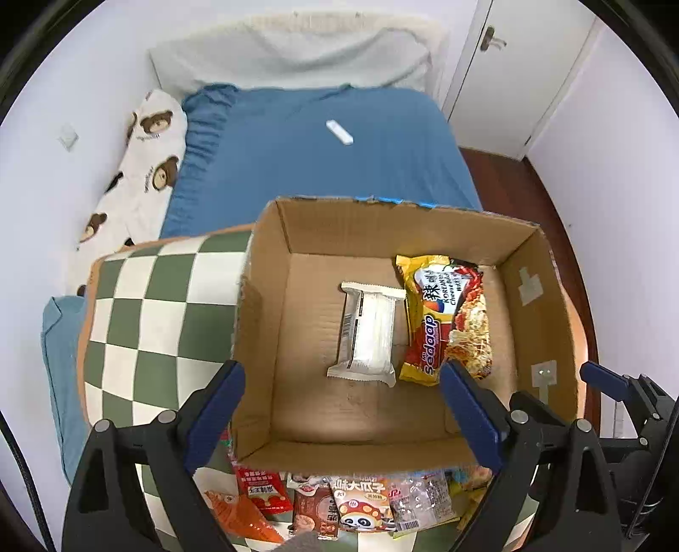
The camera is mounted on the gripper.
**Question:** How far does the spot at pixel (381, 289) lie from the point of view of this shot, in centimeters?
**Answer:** about 32.2 cm

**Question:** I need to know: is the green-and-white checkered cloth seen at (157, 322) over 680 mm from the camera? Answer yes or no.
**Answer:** no

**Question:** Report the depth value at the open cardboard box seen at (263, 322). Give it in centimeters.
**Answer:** about 25.1 cm

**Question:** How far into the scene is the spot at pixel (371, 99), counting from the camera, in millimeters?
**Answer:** about 1068 mm

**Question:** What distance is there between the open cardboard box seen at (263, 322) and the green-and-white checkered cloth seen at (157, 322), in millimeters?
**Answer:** about 187 mm

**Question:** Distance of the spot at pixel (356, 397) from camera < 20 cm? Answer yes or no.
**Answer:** no

